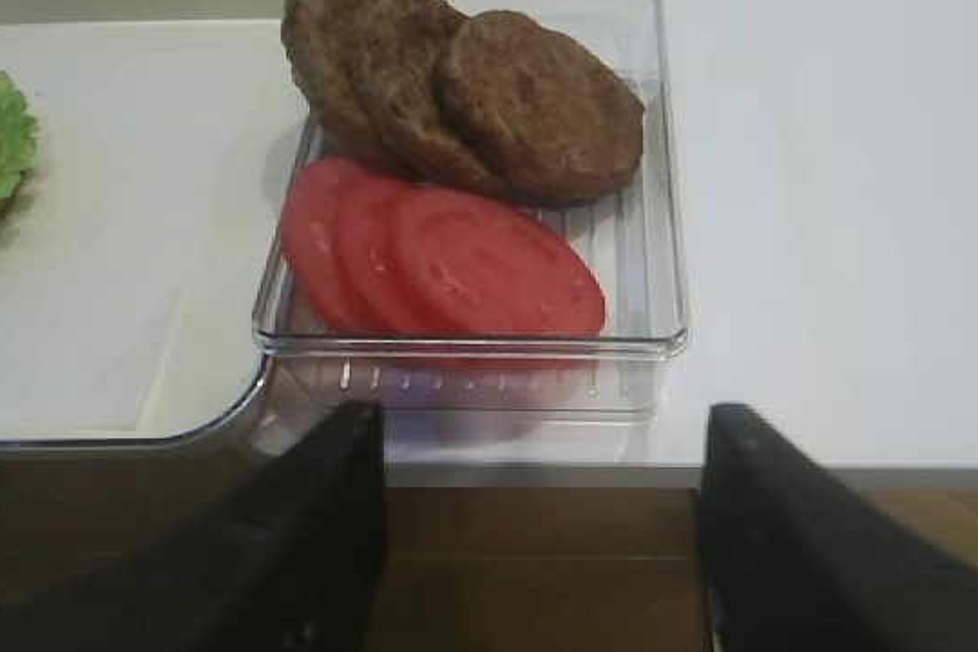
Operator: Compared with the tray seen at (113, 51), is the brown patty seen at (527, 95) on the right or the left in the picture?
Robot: right
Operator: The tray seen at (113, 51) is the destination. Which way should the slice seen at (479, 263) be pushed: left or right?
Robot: left
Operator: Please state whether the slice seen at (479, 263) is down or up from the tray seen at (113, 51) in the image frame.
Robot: down
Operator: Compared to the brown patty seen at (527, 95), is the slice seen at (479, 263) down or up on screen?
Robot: down
